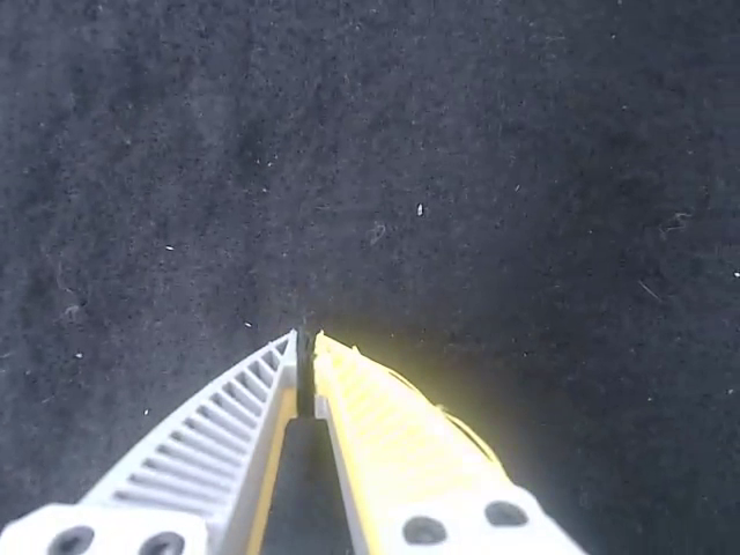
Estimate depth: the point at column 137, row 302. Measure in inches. 6.2 in
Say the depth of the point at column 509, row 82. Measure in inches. 6.7 in
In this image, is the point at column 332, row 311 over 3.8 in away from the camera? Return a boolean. true
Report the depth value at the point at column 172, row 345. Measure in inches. 6.1 in
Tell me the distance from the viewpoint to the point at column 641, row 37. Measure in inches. 6.7 in
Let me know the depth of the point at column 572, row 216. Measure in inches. 6.3 in
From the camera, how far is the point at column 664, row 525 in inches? 5.5 in
